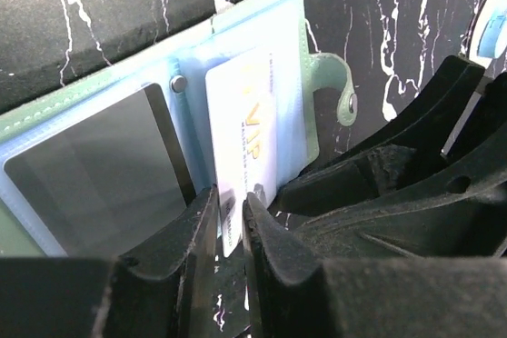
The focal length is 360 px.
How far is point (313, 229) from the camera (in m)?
0.163
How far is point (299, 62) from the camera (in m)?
0.182
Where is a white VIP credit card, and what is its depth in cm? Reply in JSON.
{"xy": [244, 138], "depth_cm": 15.5}
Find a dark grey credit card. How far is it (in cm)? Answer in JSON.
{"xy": [95, 174], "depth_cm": 12.6}
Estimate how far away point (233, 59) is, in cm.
14.2
